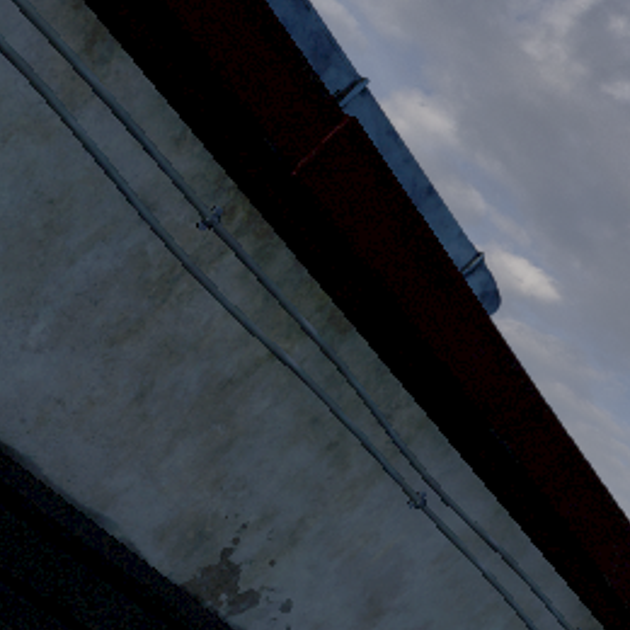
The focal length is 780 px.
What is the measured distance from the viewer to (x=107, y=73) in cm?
151

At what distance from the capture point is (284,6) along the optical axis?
2.86m

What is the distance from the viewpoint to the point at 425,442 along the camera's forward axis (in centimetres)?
219

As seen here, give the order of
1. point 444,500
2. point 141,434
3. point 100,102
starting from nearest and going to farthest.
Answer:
1. point 100,102
2. point 141,434
3. point 444,500

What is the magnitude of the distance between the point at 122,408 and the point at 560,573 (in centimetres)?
154

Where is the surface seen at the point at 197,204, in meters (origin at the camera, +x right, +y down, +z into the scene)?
(-0.26, -0.24, 1.66)

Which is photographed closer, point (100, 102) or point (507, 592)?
point (100, 102)

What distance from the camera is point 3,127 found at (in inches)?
57.6

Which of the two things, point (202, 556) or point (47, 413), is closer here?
point (47, 413)

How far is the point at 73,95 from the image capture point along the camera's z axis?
150 centimetres

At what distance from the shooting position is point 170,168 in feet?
5.29

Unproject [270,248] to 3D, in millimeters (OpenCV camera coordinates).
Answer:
(-111, -155, 1793)

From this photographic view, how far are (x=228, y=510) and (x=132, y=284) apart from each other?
2.22 feet

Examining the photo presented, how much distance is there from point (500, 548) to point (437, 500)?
0.31 m

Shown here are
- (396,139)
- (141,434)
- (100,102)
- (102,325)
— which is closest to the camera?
(100,102)

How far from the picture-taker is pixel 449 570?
94.5 inches

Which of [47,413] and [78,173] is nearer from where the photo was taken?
[78,173]

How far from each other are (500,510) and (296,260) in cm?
109

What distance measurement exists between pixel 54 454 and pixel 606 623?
1973mm

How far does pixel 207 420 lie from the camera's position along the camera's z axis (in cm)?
188

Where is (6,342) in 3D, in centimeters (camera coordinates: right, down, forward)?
(-67, 6, 160)

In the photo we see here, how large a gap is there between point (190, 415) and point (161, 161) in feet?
2.03

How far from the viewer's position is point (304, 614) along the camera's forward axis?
2.22 metres
